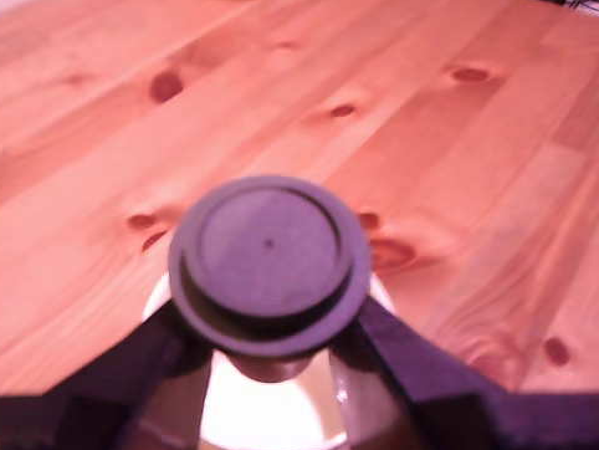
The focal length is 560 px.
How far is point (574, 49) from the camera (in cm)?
45.0
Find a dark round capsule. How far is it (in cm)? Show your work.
Location: (266, 264)
Opposite edges: (168, 267), (370, 267)
Size in the image = 370 − 168 = 202 px
Physical size ≈ 3.5 cm
Depth = focal length × physical size ÷ size in the image = 560 × 3.5 ÷ 202 = 9.7 cm
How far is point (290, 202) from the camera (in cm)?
10.3
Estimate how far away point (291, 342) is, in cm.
8.9
